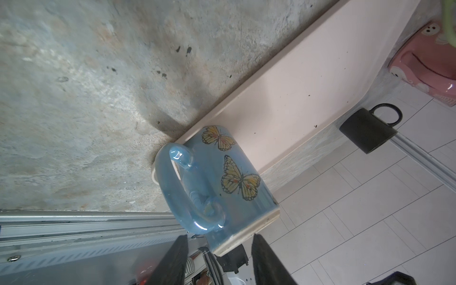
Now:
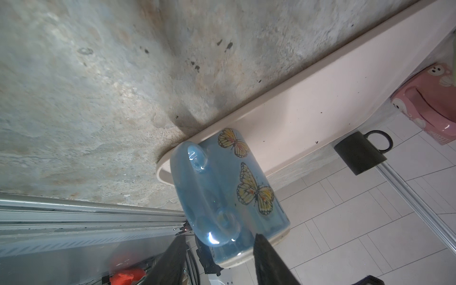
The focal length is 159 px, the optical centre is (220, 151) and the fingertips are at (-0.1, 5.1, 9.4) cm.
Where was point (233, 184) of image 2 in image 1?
[218, 176]
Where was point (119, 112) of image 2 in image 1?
[104, 126]
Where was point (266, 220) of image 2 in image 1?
[251, 205]
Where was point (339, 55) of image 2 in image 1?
[304, 36]
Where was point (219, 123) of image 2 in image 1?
[200, 122]
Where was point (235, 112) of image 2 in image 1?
[214, 109]
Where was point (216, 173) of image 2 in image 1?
[203, 169]
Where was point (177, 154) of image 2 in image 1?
[159, 157]
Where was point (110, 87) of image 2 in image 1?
[90, 105]
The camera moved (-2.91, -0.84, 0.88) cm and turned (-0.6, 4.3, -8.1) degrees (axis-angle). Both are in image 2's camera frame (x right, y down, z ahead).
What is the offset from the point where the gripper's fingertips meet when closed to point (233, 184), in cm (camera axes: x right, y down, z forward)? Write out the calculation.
Match in image 1: (218, 176)
Lens distortion: small
Corrected for the turn = (218, 176) rotated by (0.6, -4.3, 8.1) degrees = (203, 173)
Shift in x = 203 − 233 = -30 px
Pixels from centre = 203 − 220 = -17 px
Depth = (focal length × move right − pixels from centre × move ahead) ÷ shift = (159 × (-2.91) − (-17) × 0.88) ÷ (-30) = (-462.69 − (-14.96)) ÷ (-30) = -447.73 ÷ (-30) = 14.9 cm
Right of the camera ≈ 1.2 cm
Down from the camera ≈ 2.9 cm
From the fingertips = (right, down, depth) − fingertips = (1.2, 2.9, 14.9) − (-0.1, 5.1, 9.4) = (1.3, -2.2, 5.5) cm
Is that point where the fingertips would close? no
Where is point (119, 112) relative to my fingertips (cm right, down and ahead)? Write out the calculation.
Match in image 1: (104, 126)
Lens distortion: small
Corrected for the turn = (104, 126) rotated by (0.6, -4.3, 8.1) degrees = (90, 105)
Shift in x = 90 − 119 = -29 px
Pixels from centre = 90 − 220 = -130 px
Depth = (focal length × move right − pixels from centre × move ahead) ÷ shift = (159 × (-2.91) − (-130) × 0.88) ÷ (-29) = (-462.69 − (-114.4)) ÷ (-29) = -348.29 ÷ (-29) = 12.0 cm
Right of the camera = (x − centre x) × depth ÷ focal length = (119 − 220) × 12.0 ÷ 159 = -7.6 cm
Down from the camera = (y − centre y) × depth ÷ focal length = (112 − 151) × 12.0 ÷ 159 = -2.9 cm
From the fingertips = (right, down, depth) − fingertips = (-7.6, -2.9, 12.0) − (-0.1, 5.1, 9.4) = (-7.5, -8.0, 2.6) cm
Is that point where the fingertips would close? no
